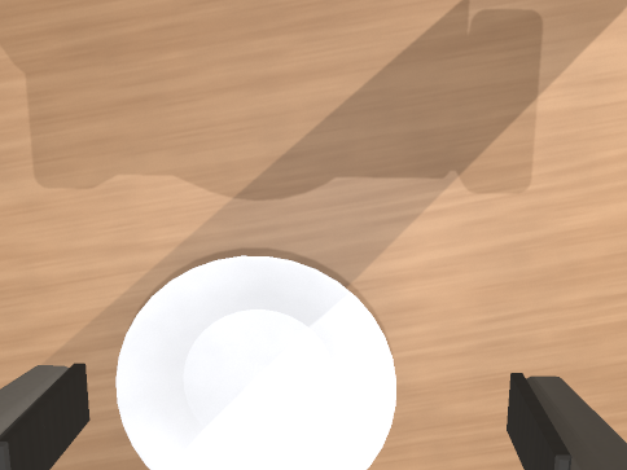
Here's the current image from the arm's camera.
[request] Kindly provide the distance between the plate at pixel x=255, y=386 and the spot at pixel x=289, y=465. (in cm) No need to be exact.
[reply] It's about 5 centimetres.
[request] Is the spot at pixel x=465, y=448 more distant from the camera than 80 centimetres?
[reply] no
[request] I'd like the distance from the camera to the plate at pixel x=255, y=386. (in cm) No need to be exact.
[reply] The depth is 40 centimetres.
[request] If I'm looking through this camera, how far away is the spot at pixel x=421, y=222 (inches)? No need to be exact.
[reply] Depth: 15 inches.
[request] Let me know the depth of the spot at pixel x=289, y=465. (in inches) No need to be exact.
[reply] Maybe 16 inches.
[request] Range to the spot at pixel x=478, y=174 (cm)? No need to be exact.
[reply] Around 37 centimetres.
